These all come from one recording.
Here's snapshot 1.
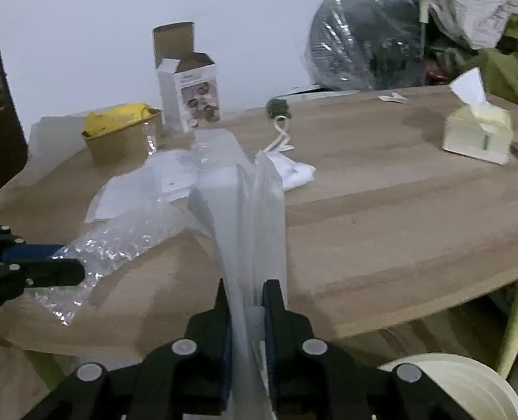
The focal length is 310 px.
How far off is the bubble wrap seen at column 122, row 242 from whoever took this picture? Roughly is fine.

Approximately 19 cm

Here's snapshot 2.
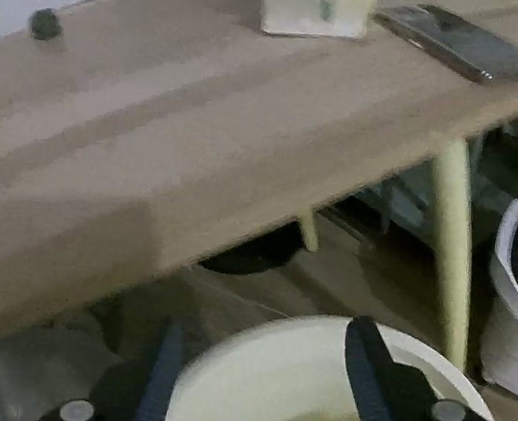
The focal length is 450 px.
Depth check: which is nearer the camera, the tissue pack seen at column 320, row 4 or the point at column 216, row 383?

The point at column 216, row 383

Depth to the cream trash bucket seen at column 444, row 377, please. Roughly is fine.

Approximately 27 cm

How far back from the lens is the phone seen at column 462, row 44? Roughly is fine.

Approximately 32 cm

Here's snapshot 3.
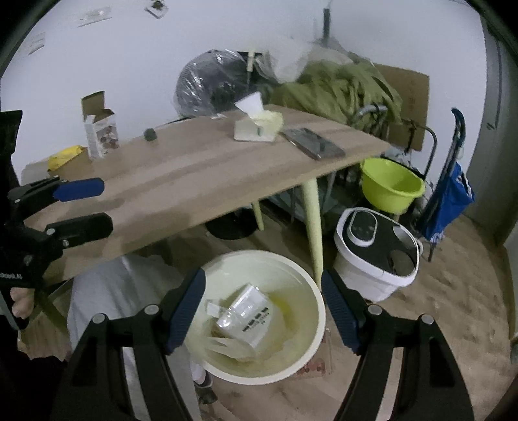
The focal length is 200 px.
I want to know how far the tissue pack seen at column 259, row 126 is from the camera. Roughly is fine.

Approximately 40 cm

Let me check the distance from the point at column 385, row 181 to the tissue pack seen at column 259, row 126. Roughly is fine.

Approximately 100 cm

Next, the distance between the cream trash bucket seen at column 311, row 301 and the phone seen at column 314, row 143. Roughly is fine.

Approximately 31 cm

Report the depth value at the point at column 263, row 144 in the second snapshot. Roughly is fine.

Approximately 25 cm

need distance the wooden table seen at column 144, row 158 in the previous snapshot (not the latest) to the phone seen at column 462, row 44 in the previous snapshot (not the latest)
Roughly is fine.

Approximately 26 cm

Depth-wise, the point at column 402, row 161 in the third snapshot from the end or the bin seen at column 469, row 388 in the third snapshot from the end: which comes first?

The bin seen at column 469, row 388 in the third snapshot from the end

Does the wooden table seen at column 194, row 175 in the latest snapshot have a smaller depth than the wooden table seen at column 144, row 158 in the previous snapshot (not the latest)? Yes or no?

No

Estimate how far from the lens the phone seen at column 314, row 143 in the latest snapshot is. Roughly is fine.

Approximately 39 cm

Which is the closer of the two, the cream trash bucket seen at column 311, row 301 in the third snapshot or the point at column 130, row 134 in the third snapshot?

The cream trash bucket seen at column 311, row 301 in the third snapshot

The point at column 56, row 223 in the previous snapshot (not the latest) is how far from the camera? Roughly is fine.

Approximately 22 cm

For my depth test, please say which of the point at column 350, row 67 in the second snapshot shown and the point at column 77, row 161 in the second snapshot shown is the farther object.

The point at column 350, row 67 in the second snapshot shown

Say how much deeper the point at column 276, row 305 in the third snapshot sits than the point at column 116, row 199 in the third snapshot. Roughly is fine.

Approximately 10 cm

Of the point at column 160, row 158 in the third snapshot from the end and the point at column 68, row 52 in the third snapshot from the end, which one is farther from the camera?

The point at column 68, row 52 in the third snapshot from the end

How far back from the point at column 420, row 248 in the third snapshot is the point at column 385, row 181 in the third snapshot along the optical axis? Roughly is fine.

Approximately 15 cm

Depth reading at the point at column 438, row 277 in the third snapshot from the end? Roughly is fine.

Approximately 19 cm

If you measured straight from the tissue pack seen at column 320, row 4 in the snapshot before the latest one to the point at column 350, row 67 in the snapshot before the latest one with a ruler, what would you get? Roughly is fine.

Approximately 8 cm

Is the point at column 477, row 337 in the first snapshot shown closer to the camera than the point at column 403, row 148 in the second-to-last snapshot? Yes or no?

No

